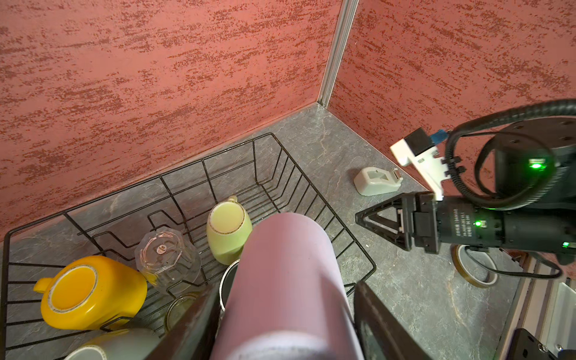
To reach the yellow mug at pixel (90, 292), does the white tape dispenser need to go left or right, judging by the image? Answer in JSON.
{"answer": "left"}
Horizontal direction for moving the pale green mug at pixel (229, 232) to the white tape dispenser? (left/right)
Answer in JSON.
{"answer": "right"}
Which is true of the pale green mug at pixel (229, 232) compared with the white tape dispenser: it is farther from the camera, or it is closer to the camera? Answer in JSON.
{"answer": "closer"}
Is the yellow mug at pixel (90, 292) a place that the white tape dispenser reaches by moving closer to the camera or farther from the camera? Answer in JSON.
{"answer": "closer"}
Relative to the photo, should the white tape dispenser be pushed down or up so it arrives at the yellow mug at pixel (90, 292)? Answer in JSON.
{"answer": "down"}
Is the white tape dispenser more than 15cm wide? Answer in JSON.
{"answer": false}
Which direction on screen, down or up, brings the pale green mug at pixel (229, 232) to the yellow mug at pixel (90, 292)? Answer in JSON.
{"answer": "down"}
